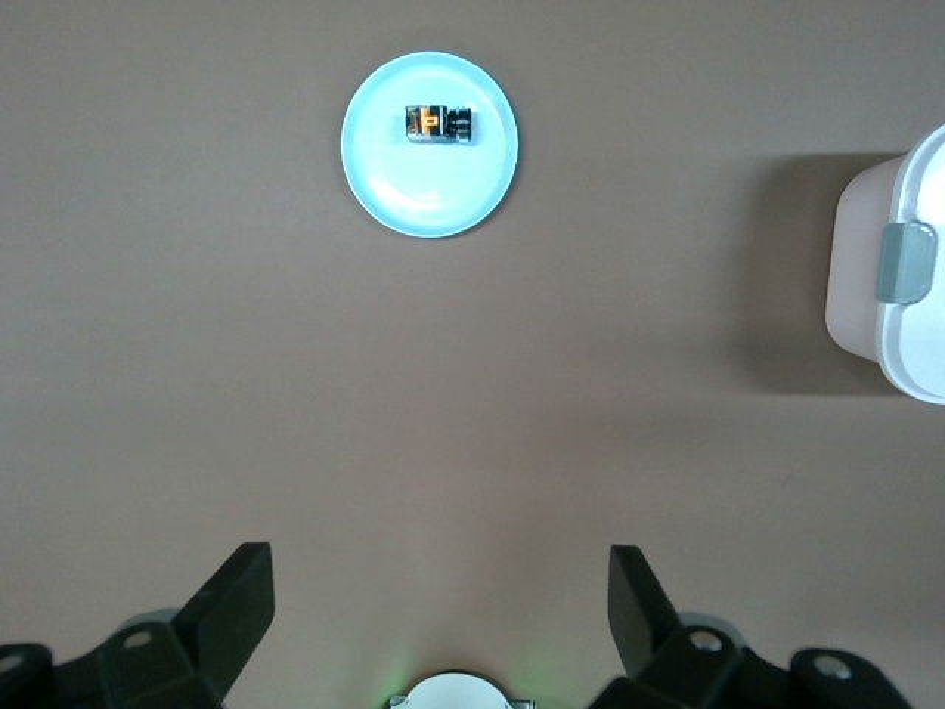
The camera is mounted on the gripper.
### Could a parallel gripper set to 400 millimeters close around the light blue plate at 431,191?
Yes.

